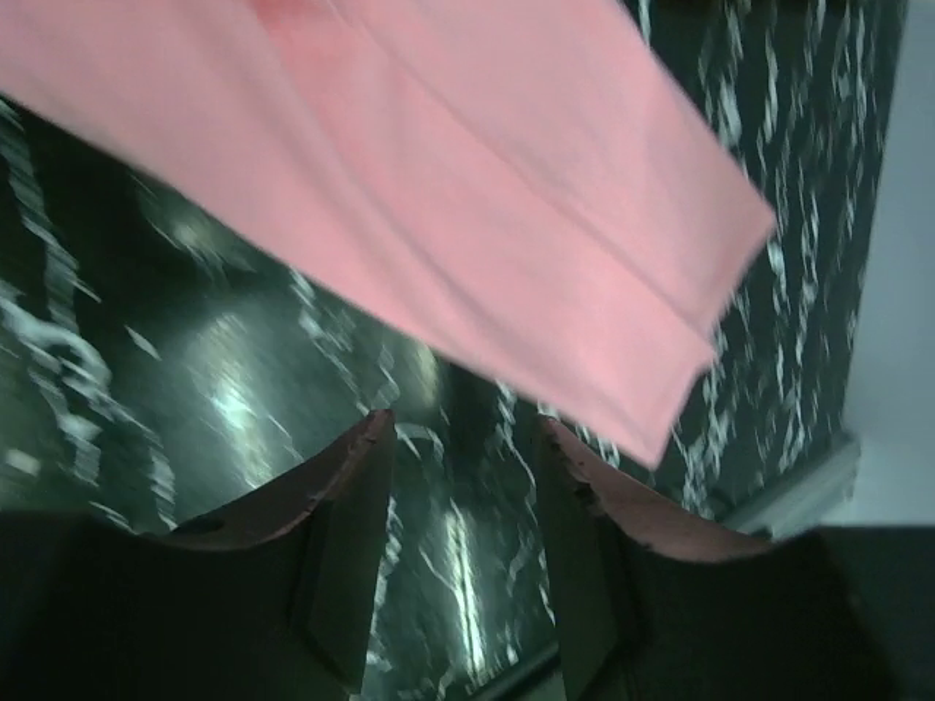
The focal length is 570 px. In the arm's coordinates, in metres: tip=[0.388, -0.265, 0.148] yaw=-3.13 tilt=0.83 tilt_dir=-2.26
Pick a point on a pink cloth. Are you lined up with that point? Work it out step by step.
Pink cloth: at (491, 171)
Going straight down, the gripper lands at: (292, 333)
Error right in the picture: about 0.104 m
Error up in the picture: about 0.074 m
Picture right, in the arm's axes = (cos(yaw), sin(yaw)) = (cos(-3.13), sin(-3.13)) = (-1.000, -0.012)
Picture up, in the arm's axes = (-sin(yaw), cos(yaw)) = (0.012, -1.000)
Move = error right * picture right + error up * picture up = 0.104 * (-1.000, -0.012) + 0.074 * (0.012, -1.000) = (-0.103, -0.075) m
Target = tip + move = (0.388, -0.265) + (-0.103, -0.075) = (0.285, -0.340) m
Distance to move = sqrt((-0.103)^2 + (-0.075)^2) = 0.127 m
Lined up (within 0.02 m)? 0.127 >= 0.02, so no
